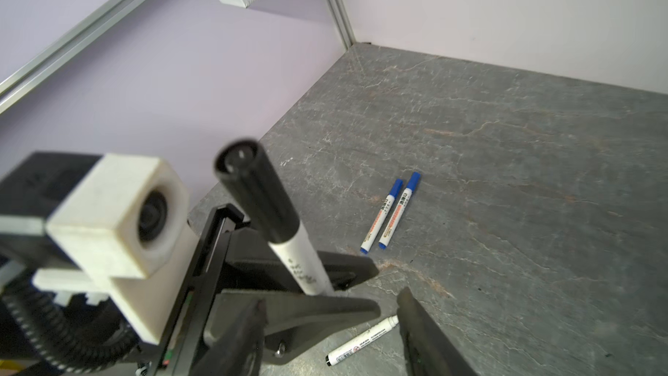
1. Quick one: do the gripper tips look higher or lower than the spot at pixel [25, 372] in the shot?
Higher.
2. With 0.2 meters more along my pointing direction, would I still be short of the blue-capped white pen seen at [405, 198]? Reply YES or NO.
YES.
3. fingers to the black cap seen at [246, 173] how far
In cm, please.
Around 6.3 centimeters.
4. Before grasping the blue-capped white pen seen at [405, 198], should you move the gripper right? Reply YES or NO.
YES.
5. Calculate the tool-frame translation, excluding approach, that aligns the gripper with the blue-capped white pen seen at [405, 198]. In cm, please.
Right 12.8 centimeters / down 14.0 centimeters.
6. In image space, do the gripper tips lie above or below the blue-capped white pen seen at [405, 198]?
Below.
